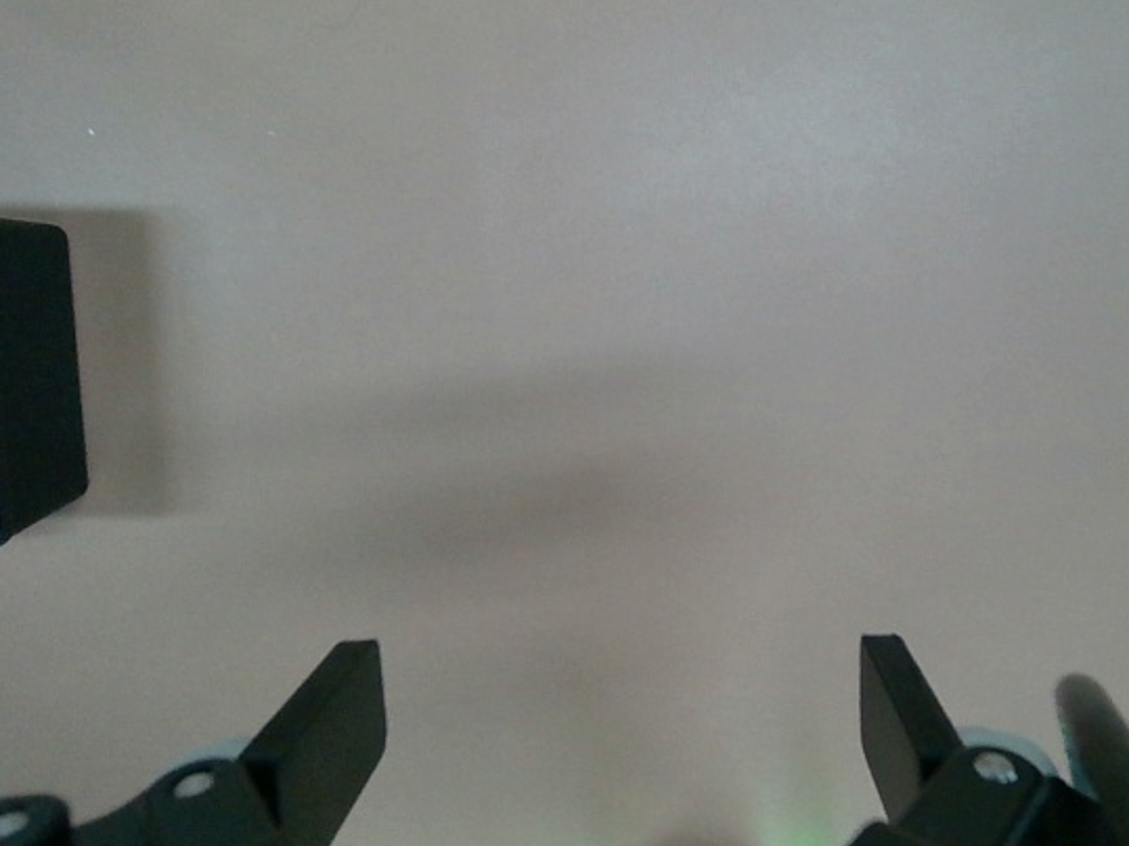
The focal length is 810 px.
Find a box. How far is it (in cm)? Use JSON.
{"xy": [32, 375], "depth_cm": 59.0}
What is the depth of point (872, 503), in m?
0.68
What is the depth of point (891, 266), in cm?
64.8
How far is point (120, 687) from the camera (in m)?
0.70
